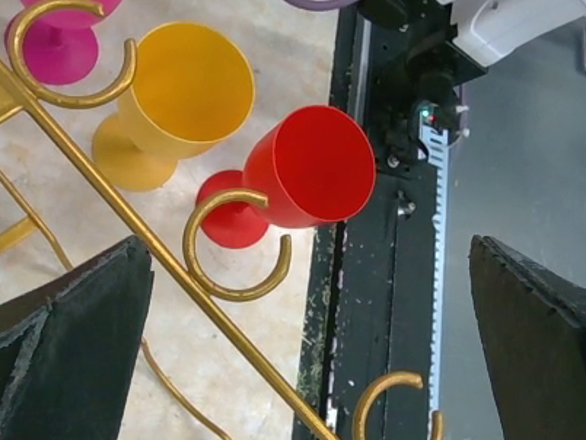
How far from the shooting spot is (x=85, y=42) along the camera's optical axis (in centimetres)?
49.8

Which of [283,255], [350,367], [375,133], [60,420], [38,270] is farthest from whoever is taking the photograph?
[375,133]

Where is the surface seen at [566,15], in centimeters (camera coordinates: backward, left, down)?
(-44.2, -22.2, -16.6)

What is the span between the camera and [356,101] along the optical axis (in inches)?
24.42

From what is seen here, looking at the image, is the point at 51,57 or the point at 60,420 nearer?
the point at 60,420

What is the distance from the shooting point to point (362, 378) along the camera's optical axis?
56.1cm

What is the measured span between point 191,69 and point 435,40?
235 millimetres

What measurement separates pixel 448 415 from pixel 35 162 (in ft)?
1.52

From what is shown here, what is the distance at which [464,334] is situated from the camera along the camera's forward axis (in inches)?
24.53

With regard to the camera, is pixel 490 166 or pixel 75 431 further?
pixel 490 166

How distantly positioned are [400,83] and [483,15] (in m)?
0.14

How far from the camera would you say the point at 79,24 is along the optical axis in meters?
0.39

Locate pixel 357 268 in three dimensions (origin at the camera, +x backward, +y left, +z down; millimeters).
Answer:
(-583, -66, 49)

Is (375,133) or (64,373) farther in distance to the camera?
(375,133)

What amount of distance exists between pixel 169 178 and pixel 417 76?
0.26 metres

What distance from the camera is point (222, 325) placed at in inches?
6.79

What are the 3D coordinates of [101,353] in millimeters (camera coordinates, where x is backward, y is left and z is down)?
(-117, 38, 27)

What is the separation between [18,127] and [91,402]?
0.41 m

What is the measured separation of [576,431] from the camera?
3.56 inches

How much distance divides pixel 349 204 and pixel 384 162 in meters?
0.22

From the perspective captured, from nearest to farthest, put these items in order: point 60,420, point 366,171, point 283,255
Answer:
point 60,420
point 283,255
point 366,171

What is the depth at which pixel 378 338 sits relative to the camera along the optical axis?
57.7 cm

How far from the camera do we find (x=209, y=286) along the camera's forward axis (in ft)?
0.56
